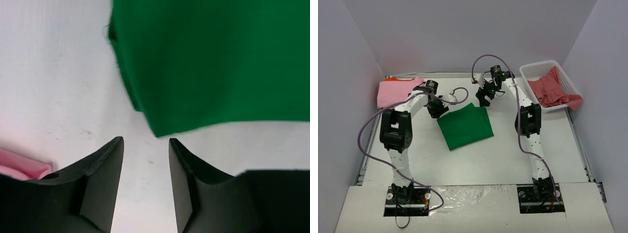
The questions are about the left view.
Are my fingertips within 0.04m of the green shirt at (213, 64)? No
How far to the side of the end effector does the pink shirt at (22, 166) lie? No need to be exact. 16cm to the left
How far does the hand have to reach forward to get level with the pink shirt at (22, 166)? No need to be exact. Around 2cm
